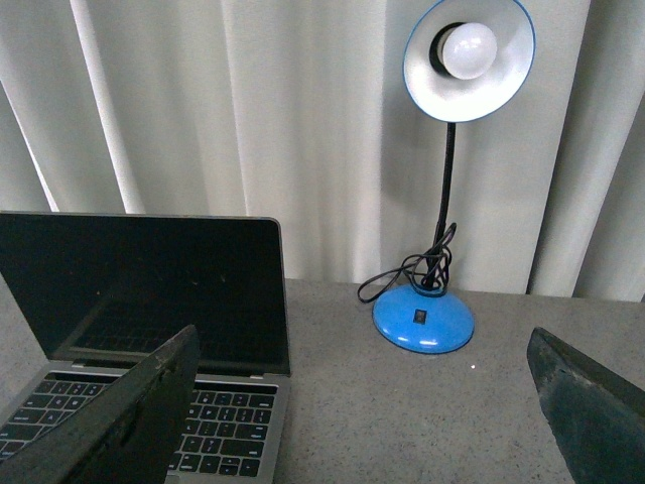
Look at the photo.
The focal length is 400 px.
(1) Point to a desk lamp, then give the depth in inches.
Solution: (469,61), 14.2 in
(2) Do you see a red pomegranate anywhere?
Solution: No.
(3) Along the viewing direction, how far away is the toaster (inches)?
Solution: Not in the image.
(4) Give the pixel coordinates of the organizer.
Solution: Organizer not visible.
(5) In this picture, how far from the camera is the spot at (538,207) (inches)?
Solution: 21.1 in.
